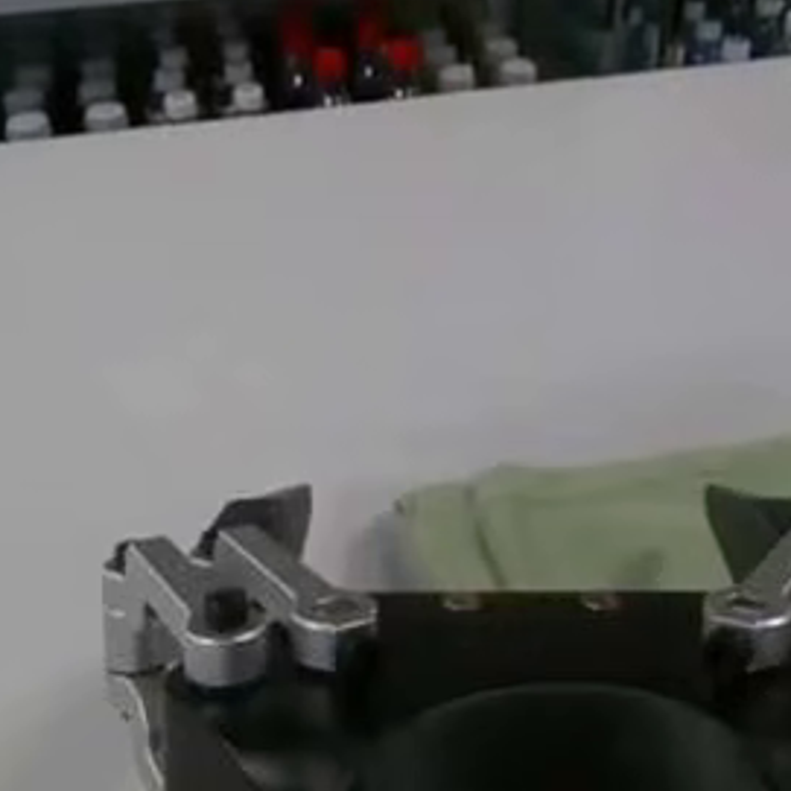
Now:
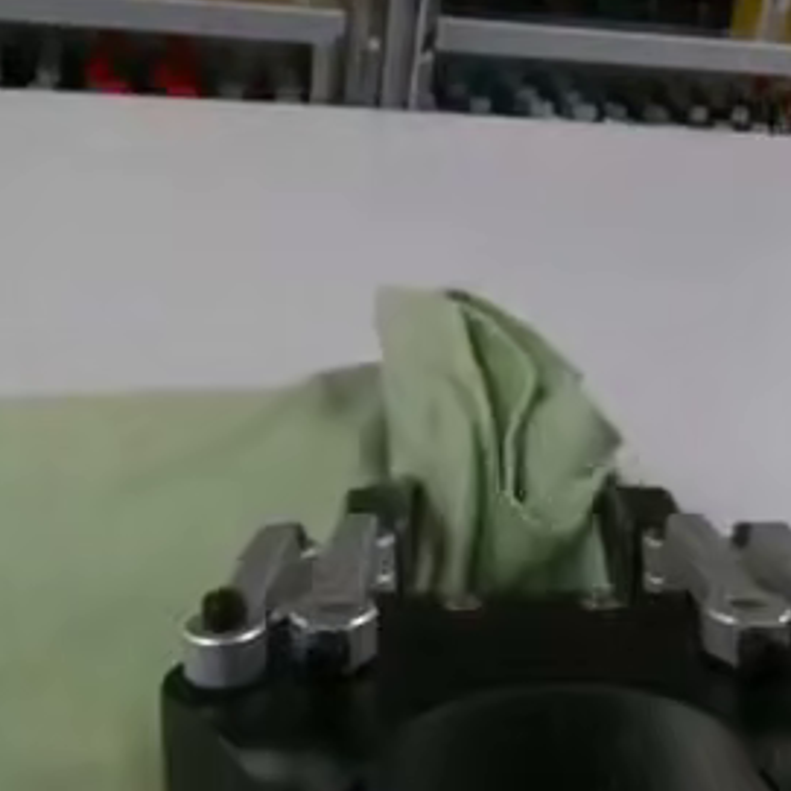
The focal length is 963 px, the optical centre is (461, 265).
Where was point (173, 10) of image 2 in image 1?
out of view
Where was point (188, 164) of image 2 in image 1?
[713, 167]
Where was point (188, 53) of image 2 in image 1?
[376, 1]
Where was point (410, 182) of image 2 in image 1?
out of view
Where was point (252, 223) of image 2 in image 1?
out of view
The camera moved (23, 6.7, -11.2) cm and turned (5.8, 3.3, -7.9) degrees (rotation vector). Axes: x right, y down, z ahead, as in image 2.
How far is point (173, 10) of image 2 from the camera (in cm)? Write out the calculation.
Same point in image 1: out of view, so can't triangulate
Depth by eye ≈ 104.9 cm
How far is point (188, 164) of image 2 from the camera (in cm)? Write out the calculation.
Same point in image 1: (713, 167)
Lens distortion: small
Corrected for the turn = (713, 167) rotated by (-5.8, -3.3, 7.9) degrees = (658, 296)
Shift in x = 658 − 188 = 470 px
Pixels from centre = 658 − 461 = 197 px
Depth = (focal length × move right − pixels from centre × move ahead) ÷ shift = (963 × 23 − 197 × (-11.2)) ÷ 470 = (22149 − (-2206.4)) ÷ 470 = 24355.4 ÷ 470 = 51.8 cm
